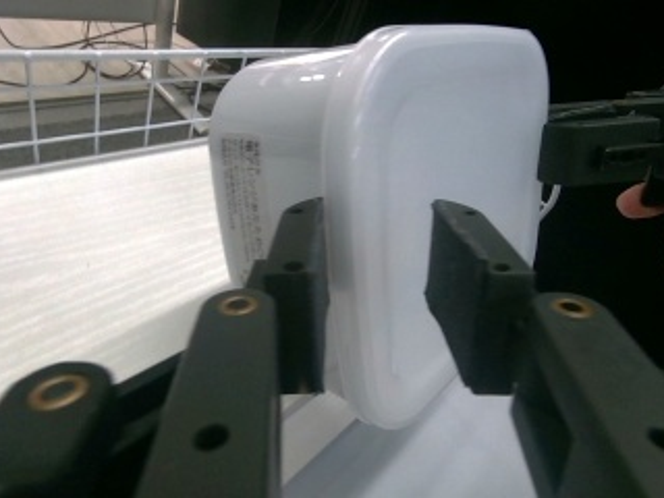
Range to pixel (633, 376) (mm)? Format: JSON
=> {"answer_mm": 60}
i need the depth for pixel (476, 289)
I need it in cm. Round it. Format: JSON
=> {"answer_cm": 9}
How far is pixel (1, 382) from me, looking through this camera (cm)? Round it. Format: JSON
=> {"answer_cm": 32}
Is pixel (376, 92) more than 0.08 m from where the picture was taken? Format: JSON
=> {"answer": true}
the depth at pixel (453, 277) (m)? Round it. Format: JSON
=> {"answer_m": 0.10}
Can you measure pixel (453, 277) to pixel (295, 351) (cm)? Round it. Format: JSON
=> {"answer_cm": 4}
